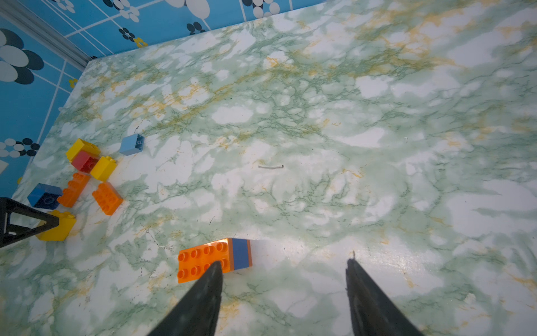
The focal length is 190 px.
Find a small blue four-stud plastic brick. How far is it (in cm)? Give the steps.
Position in the image: (133, 141)
Edge pixels: (129, 155), (135, 134)
Span in the image = √((135 - 129)² + (155 - 134)²) = 22 px
Real span ≈ 4.0 cm
Distance from the camera = focal length × real span / span in the image = 190 × 4.0 / 22 = 34.5 cm
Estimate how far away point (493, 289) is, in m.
0.183
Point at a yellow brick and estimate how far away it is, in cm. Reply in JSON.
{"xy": [101, 172], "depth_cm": 35.5}
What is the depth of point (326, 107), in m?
0.305
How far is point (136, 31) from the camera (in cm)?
53.0
